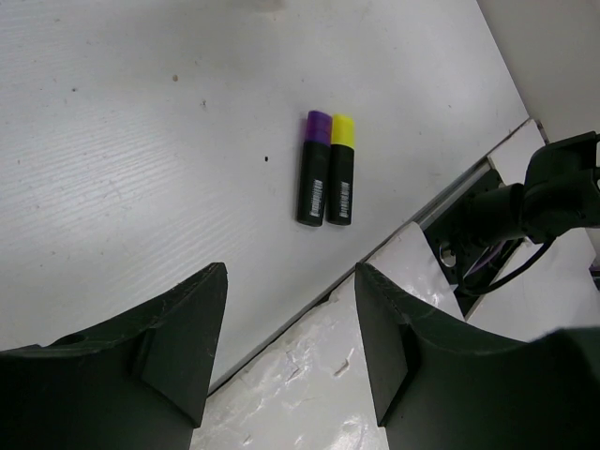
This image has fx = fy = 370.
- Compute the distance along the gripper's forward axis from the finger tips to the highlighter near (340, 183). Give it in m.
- 0.161 m.
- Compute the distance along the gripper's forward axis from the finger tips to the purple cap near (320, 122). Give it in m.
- 0.202 m.
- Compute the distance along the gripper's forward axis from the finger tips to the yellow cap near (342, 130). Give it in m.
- 0.207 m.
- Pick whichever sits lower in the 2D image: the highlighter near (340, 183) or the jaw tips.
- The jaw tips.
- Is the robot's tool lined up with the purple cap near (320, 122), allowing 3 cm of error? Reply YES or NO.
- NO.
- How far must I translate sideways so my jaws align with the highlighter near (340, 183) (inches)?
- Right by 1.6 in.
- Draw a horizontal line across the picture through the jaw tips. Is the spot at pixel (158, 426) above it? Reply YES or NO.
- NO.
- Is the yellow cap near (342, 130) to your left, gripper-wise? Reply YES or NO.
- NO.
